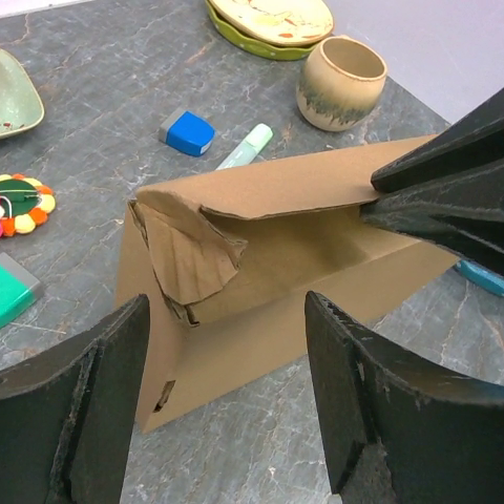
Query: Does the tan mug measure less than 7 inches from side to side? Yes or no?
Result: yes
Query: Compare the depth of the plain brown corrugated cardboard box and the tan mug; which is closer to the camera?
Result: the plain brown corrugated cardboard box
